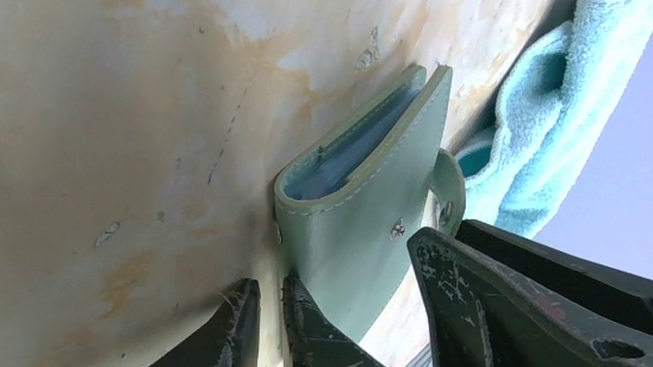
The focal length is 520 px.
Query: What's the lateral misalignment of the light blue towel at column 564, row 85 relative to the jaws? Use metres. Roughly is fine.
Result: Around 0.17 m to the right.
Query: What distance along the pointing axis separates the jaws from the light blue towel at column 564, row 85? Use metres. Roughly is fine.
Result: Approximately 0.17 m.
